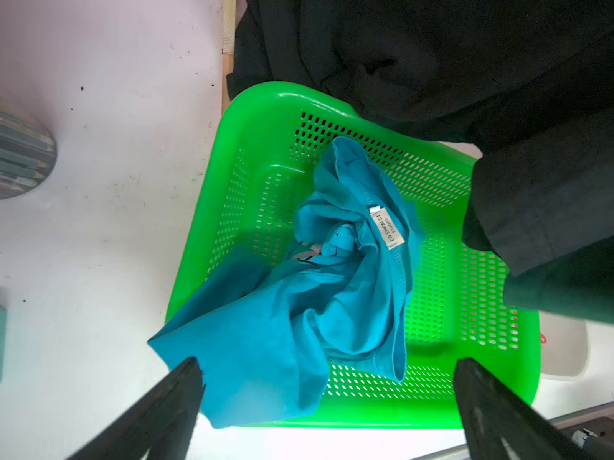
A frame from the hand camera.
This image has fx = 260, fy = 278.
- less depth (the spot at pixel (267, 209) vs the spot at pixel (355, 278)): The spot at pixel (355, 278)
- deeper object, the spot at pixel (170, 320) vs the spot at pixel (151, 403): The spot at pixel (170, 320)
- Euclidean distance the spot at pixel (267, 209) to the spot at pixel (355, 278): 0.14m
